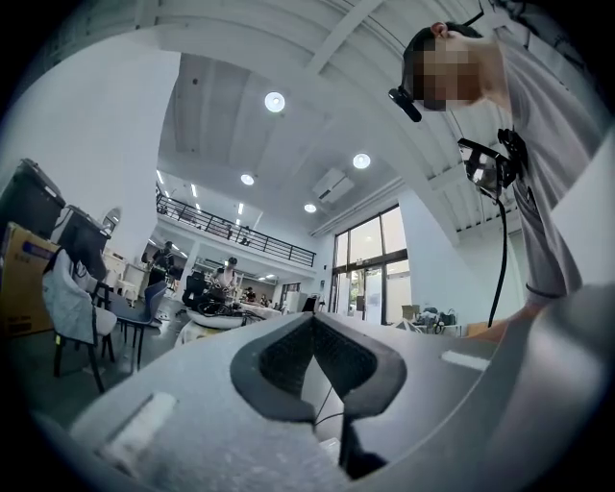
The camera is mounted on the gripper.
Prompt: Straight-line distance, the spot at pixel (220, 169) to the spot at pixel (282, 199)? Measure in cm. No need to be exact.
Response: Straight line: 326 centimeters.

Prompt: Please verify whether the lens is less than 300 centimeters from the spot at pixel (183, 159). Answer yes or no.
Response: no

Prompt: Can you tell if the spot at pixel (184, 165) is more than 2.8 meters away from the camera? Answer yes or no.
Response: yes

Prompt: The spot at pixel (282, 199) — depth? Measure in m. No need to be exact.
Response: About 7.02 meters.

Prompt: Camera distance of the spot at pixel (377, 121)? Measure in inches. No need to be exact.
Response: 40 inches, roughly.

